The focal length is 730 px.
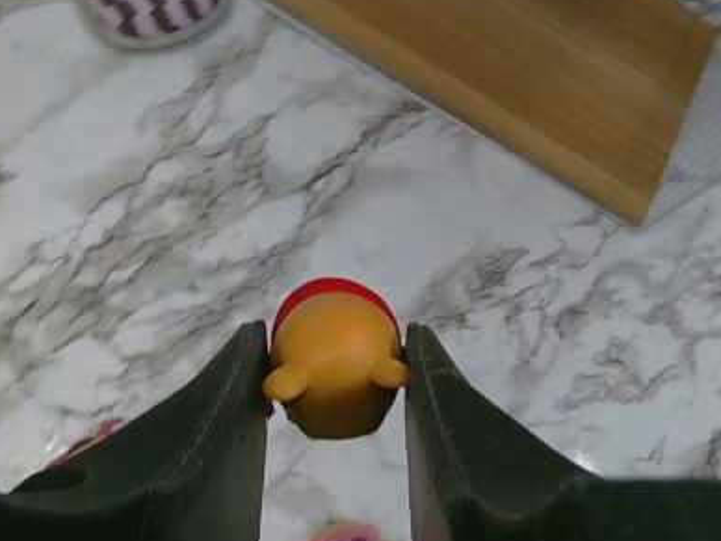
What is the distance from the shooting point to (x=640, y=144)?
0.494 meters

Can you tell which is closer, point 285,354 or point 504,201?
point 285,354

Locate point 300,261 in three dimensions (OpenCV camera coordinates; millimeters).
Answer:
(-36, -6, 430)

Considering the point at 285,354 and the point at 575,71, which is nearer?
the point at 285,354

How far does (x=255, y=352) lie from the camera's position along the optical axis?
127mm

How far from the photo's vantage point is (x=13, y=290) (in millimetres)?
390

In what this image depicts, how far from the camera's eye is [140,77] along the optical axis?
1.446ft

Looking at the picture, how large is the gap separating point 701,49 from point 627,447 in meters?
0.302

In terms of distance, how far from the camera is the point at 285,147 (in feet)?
1.471

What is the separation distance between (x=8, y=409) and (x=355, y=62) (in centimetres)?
29.1

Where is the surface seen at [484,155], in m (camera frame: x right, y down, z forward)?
(0.082, -0.076, 0.478)

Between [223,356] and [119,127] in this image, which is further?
[119,127]

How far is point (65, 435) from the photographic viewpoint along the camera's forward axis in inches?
14.79

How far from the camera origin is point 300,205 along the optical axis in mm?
440

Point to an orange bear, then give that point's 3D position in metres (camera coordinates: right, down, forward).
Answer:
(333, 376), at (-0.005, 0.018, 0.123)

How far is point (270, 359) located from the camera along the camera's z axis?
0.131 m

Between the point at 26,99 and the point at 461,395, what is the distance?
0.397 metres

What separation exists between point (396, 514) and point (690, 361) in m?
0.218
